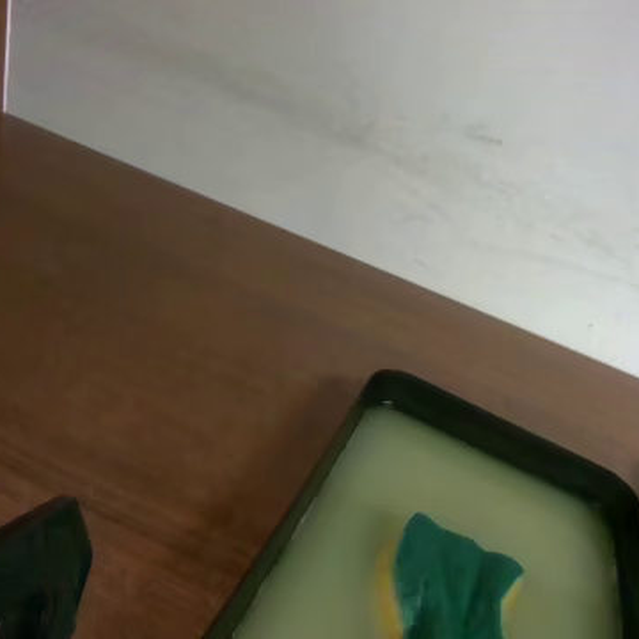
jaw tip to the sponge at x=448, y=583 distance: 227 millimetres
